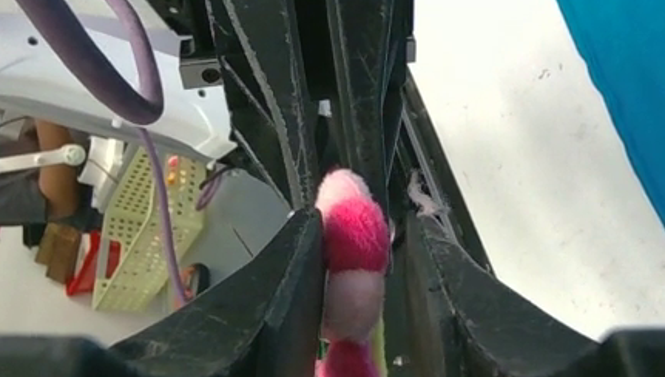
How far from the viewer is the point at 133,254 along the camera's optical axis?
1.02 meters

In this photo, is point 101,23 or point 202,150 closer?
point 101,23

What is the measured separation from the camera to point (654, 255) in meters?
0.35

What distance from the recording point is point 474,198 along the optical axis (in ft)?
1.63

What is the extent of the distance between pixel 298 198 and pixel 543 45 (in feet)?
1.16

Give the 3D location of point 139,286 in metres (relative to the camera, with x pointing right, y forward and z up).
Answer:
(-0.302, 1.091, -0.152)

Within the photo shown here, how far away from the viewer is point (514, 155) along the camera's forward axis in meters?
0.47

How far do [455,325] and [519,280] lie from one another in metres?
0.37

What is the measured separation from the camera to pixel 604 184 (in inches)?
15.48

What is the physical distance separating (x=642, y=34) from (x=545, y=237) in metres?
0.14

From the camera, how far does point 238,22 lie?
169 mm

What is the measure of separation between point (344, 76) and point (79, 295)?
9.175ft

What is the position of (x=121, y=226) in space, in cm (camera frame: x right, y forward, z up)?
(-36.7, 120.4, -6.4)

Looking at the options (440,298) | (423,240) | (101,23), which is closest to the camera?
(440,298)

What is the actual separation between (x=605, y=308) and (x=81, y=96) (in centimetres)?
37.3

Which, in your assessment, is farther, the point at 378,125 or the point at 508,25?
the point at 508,25

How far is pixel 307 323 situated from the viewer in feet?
0.40

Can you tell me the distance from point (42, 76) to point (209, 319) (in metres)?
0.43

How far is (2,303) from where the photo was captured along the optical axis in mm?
2667

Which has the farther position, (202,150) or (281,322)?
(202,150)

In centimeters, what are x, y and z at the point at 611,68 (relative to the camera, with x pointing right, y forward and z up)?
(17.5, 40.3, 7.5)

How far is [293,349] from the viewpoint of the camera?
0.10 meters

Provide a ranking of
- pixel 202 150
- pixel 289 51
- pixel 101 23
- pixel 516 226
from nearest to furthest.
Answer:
pixel 289 51
pixel 516 226
pixel 101 23
pixel 202 150
